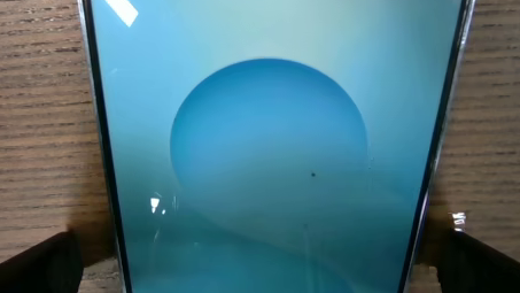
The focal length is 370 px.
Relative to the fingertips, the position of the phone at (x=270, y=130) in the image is higher.
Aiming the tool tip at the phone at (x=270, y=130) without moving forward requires 2 millimetres to the right and 35 millimetres up.
